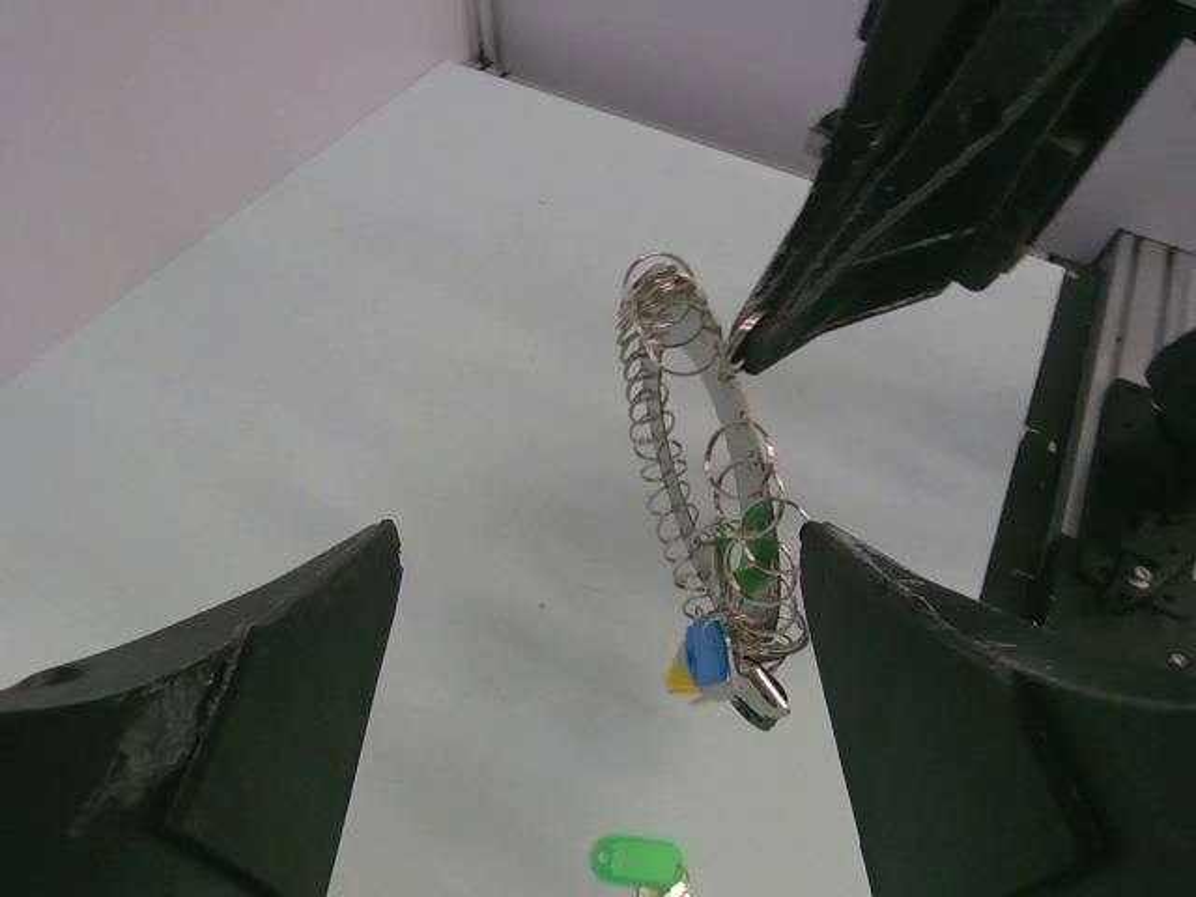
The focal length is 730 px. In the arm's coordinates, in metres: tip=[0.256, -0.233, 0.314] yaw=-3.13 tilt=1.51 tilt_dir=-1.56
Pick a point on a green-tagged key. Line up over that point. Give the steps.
Green-tagged key: at (621, 858)
Going straight down, the gripper lands at: (590, 817)
Gap right in the image ≈ 0.016 m
Gap up in the image ≈ -0.021 m
Image right, in the arm's axes = (cos(yaw), sin(yaw)) = (cos(-3.13), sin(-3.13)) = (-1.000, -0.012)
Image up, in the arm's axes = (-sin(yaw), cos(yaw)) = (0.012, -1.000)
Move = gap right × image right + gap up × image up = 0.016 × (-1.000, -0.012) + (-0.021) × (0.012, -1.000) = (-0.016, 0.021) m
Target = tip + move = (0.256, -0.233) + (-0.016, 0.021) = (0.240, -0.212) m
Distance to move = √((-0.016)² + 0.021²) = 0.026 m
Already lined up (within 0.02 m)? 0.026 ≥ 0.02, so no
